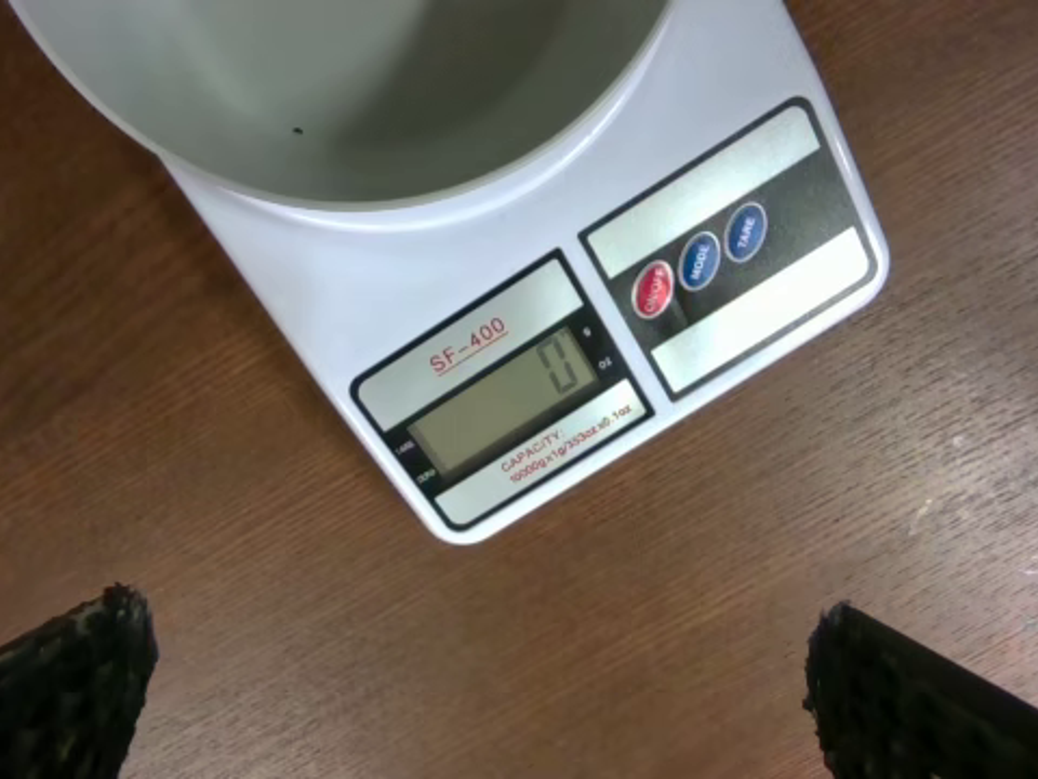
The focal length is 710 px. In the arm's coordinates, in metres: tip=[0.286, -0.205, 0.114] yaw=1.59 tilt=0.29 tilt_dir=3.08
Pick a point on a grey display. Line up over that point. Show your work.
Grey display: pixel (548, 375)
Spot straight below the gripper: (481, 448)
Error right in the picture ≈ 0.018 m
Error up in the picture ≈ 0.022 m
Picture right, in the arm's axes = (cos(yaw), sin(yaw)) = (cos(1.59), sin(1.59)) = (-0.019, 1.000)
Picture up, in the arm's axes = (-sin(yaw), cos(yaw)) = (-1.000, -0.019)
Move = error right × picture right + error up × picture up = 0.018 × (-0.019, 1.000) + 0.022 × (-1.000, -0.019) = (-0.022, 0.018) m
Target = tip + move = (0.286, -0.205) + (-0.022, 0.018) = (0.264, -0.187) m
Length of the move = √((-0.022)² + 0.018²) = 0.028 m
Already lined up (within 0.02 m)? 0.028 ≥ 0.02, so no
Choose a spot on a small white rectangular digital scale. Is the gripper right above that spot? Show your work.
Small white rectangular digital scale: pixel (515, 327)
Spot straight below the gripper: (481, 448)
Error right in the picture ≈ 0.009 m
Error up in the picture ≈ 0.035 m
Picture right, in the arm's axes = (cos(yaw), sin(yaw)) = (cos(1.59), sin(1.59)) = (-0.019, 1.000)
Picture up, in the arm's axes = (-sin(yaw), cos(yaw)) = (-1.000, -0.019)
Move = error right × picture right + error up × picture up = 0.009 × (-0.019, 1.000) + 0.035 × (-1.000, -0.019) = (-0.035, 0.008) m
Target = tip + move = (0.286, -0.205) + (-0.035, 0.008) = (0.251, -0.197) m
Length of the move = √((-0.035)² + 0.008²) = 0.036 m
Lined up (within 0.02 m)? 0.036 ≥ 0.02, so no
